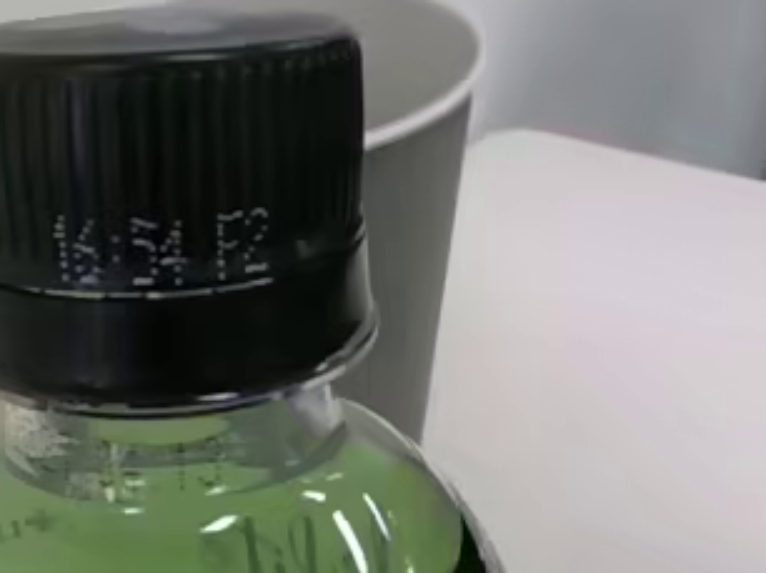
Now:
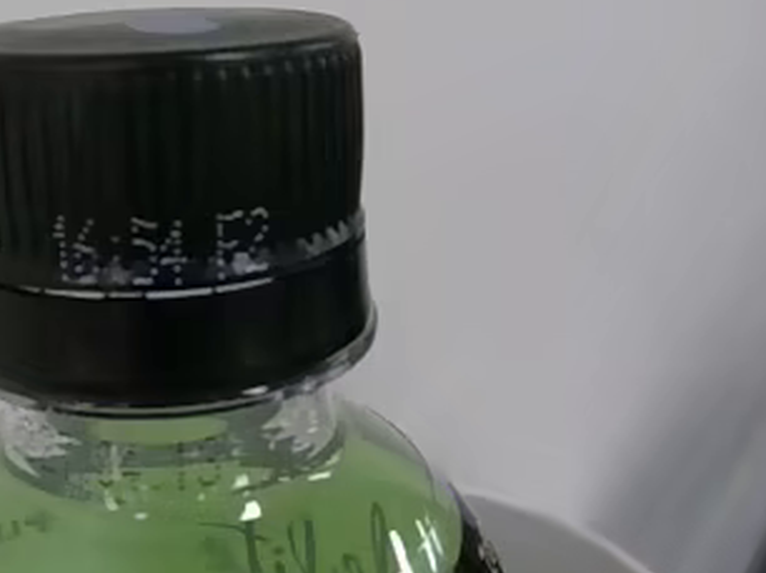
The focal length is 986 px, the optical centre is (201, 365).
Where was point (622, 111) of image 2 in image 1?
out of view
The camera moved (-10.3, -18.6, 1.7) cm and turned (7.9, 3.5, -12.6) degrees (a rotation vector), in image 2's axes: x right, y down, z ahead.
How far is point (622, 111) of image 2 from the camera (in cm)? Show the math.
Match in image 1: out of view, so can't triangulate
Depth ≈ 51.8 cm
